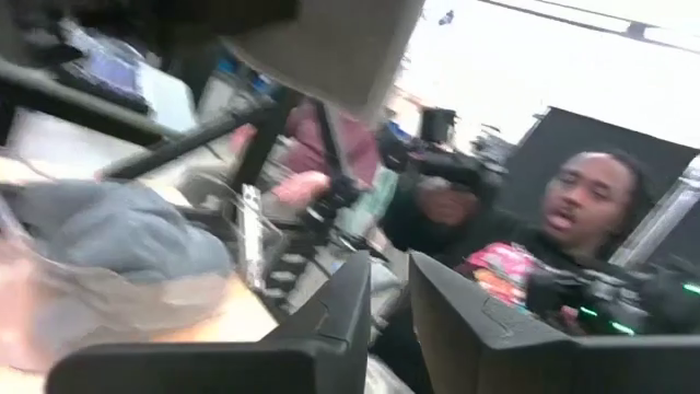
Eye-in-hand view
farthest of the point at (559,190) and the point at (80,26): The point at (559,190)
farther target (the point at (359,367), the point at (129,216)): The point at (129,216)
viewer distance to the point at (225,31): 7.6 inches
